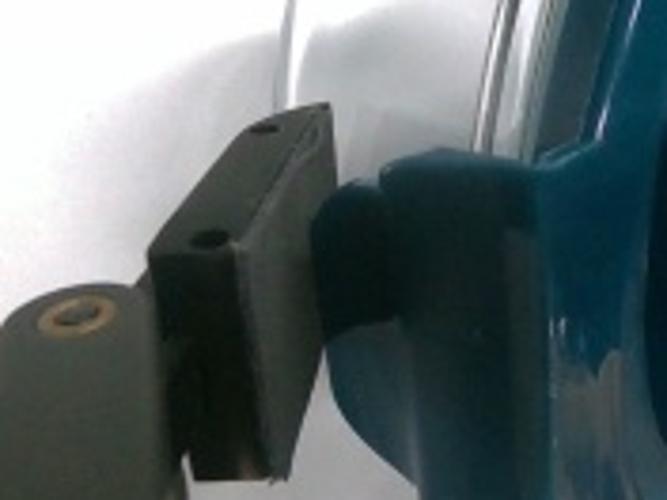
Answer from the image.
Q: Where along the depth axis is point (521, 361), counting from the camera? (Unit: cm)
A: Approximately 8.5 cm.
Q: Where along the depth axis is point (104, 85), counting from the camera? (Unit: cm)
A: About 15.5 cm.
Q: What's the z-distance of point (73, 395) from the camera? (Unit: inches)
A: That's 2.7 in.
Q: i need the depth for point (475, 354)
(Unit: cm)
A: I'd estimate 8.8 cm.
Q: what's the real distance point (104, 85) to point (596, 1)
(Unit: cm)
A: Around 10.0 cm.
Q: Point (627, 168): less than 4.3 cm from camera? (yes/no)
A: no
